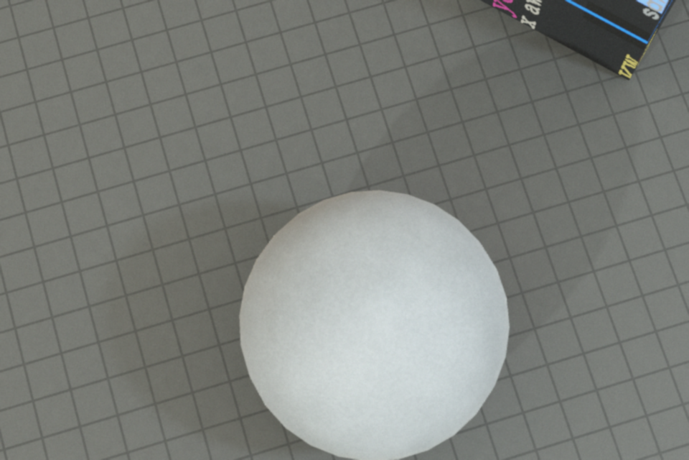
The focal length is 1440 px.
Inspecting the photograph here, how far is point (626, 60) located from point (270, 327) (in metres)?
0.135

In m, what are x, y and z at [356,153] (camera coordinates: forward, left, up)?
(0.407, -0.003, 0.022)

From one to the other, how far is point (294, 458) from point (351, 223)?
78mm

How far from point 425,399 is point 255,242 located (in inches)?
3.47

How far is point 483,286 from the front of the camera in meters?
0.340

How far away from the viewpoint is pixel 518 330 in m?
0.393

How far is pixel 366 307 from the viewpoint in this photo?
32.7 cm

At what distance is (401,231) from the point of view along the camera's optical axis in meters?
0.336

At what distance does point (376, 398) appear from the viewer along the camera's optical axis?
329 millimetres

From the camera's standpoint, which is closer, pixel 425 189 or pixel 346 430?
pixel 346 430

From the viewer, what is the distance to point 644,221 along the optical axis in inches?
15.79

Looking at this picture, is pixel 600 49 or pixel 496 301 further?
pixel 600 49

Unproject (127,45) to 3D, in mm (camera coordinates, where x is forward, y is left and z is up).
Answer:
(417, 63, 53)

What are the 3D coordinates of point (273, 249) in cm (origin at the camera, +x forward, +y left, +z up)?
(34.7, 1.7, -0.5)

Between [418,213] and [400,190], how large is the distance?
0.199 ft

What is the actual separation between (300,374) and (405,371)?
0.025 m

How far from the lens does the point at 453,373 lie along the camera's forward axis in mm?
333

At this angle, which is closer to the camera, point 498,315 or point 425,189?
point 498,315

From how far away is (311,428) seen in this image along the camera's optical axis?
1.116 feet

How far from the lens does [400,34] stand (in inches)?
16.42
